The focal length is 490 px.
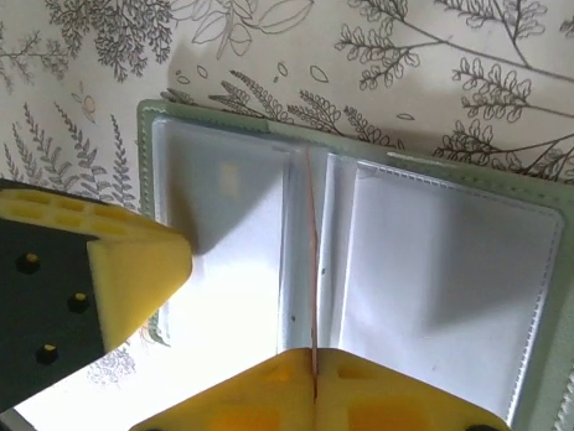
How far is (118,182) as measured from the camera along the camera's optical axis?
0.213 m

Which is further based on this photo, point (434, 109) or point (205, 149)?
point (205, 149)

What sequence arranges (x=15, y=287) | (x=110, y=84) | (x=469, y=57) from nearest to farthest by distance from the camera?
1. (x=469, y=57)
2. (x=15, y=287)
3. (x=110, y=84)

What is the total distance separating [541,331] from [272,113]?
9.7 cm

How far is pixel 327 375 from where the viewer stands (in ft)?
0.262

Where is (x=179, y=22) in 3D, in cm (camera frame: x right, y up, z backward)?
(-3.7, 6.7, -16.6)

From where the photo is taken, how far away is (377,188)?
0.133m

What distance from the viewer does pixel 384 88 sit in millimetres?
128

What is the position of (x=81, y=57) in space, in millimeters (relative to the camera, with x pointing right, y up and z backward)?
(-88, 67, -206)

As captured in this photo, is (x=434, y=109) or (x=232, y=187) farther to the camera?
(x=232, y=187)

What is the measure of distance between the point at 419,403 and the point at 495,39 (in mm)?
83

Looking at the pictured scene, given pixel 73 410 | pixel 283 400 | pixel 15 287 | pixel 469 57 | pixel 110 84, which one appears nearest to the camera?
pixel 283 400

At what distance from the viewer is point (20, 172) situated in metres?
0.267

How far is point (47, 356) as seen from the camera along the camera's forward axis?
0.144m

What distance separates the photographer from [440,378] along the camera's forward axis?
0.137 m

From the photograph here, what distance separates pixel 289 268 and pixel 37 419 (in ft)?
0.938

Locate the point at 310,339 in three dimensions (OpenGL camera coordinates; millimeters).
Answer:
(8, -41, -160)

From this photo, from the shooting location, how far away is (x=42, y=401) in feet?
1.093

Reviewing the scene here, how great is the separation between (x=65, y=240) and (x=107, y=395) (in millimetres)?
171

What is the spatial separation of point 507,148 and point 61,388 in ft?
0.987

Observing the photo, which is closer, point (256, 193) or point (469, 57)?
point (469, 57)

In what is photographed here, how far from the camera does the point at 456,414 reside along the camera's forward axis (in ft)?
0.217

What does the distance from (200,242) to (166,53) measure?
70 mm
